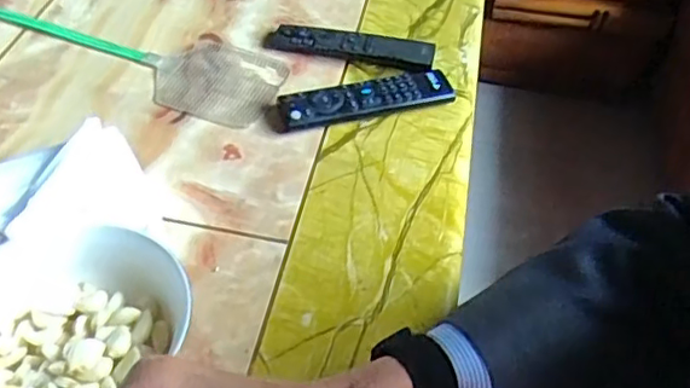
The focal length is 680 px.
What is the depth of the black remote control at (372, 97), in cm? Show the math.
Edges: (267, 117), (451, 83)
True size parallel to the image plane ~ 17.3 cm
Apparent size = sqrt((451 - 267)**2 + (117 - 83)**2) = 187 px
Depth = focal length * true size / apparent size = 680 * 17.3 / 187 = 62.9 cm
